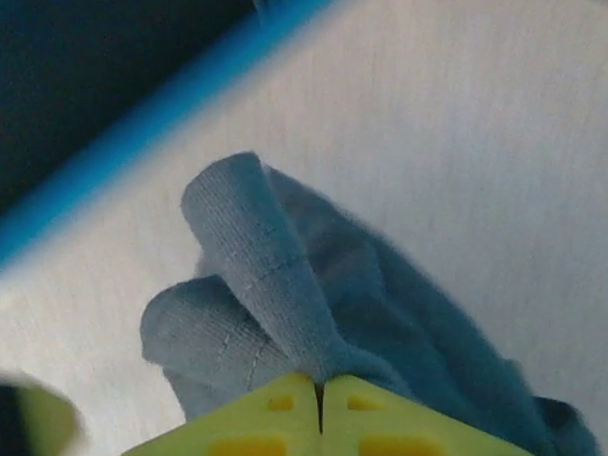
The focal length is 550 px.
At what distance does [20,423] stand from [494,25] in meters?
0.506

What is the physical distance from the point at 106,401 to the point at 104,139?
0.902 feet

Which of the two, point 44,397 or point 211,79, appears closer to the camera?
point 44,397

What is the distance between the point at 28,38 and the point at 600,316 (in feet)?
1.651

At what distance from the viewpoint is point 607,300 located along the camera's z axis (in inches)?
15.02

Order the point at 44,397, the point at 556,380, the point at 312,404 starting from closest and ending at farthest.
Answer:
1. the point at 312,404
2. the point at 44,397
3. the point at 556,380

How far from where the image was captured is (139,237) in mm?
507

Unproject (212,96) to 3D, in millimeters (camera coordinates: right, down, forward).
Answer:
(-94, -137, 566)

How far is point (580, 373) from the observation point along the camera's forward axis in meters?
0.365

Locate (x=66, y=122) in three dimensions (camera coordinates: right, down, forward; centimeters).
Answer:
(-23.4, -10.4, 53.9)

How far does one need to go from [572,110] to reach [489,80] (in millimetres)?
76

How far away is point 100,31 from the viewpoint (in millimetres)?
503

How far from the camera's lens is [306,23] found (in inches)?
23.20

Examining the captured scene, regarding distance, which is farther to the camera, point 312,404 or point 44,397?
point 44,397

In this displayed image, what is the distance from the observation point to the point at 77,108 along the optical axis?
53.8cm

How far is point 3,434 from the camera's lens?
0.169 meters

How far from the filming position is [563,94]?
46.3 centimetres

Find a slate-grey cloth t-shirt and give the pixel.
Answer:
[284,264]
